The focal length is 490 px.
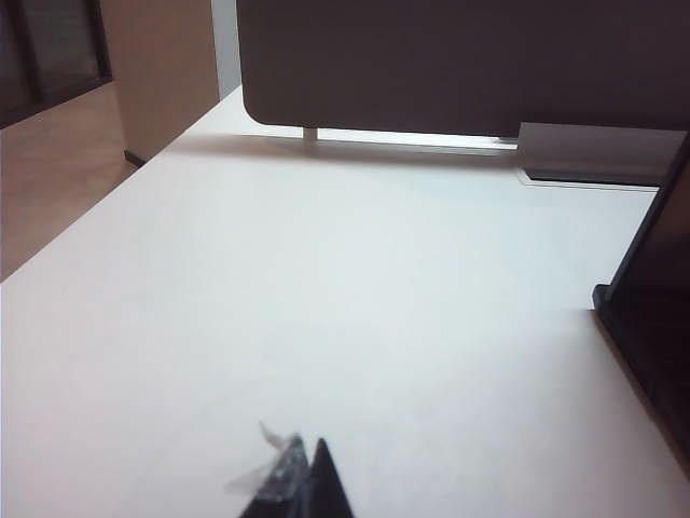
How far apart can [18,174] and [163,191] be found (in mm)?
2135

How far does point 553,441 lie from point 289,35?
0.61 meters

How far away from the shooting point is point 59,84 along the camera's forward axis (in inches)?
128.56

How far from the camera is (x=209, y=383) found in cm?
31.5

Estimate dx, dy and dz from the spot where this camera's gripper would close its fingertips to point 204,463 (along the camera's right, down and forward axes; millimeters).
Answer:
(-71, 71, 169)

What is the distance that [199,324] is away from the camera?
368 millimetres

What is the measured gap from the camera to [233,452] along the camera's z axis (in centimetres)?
27.0

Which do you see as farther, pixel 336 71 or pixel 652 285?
pixel 336 71

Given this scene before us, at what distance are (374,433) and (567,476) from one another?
0.346 feet

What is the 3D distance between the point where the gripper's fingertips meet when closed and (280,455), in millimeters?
190

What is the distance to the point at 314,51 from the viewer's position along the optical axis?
2.277ft

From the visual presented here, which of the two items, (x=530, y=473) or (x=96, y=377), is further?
(x=96, y=377)

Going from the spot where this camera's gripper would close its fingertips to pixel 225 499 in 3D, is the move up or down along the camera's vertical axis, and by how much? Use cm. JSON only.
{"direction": "down", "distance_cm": 8.2}

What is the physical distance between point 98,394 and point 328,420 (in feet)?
0.47

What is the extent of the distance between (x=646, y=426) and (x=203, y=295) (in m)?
0.33

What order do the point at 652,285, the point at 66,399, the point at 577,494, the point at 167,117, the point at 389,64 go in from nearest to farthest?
the point at 577,494, the point at 66,399, the point at 652,285, the point at 389,64, the point at 167,117

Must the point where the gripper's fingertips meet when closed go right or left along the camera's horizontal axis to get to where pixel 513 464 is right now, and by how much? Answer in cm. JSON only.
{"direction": "right", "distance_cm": 9.6}

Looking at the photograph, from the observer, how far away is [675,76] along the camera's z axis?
2.235 feet

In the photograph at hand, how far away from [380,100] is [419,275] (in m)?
0.38

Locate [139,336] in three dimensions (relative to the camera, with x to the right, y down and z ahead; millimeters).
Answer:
(-155, 55, 354)

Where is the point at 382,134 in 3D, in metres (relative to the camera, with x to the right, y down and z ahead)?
(0.047, -0.213, 0.829)

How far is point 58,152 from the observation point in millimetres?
2517

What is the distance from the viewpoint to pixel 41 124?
9.630ft

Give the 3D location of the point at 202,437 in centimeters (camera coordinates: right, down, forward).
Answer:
(-8.6, 10.0, 27.8)

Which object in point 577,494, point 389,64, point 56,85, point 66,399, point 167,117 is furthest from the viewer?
point 56,85

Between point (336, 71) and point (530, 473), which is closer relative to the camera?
point (530, 473)

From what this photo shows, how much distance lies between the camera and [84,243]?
469mm
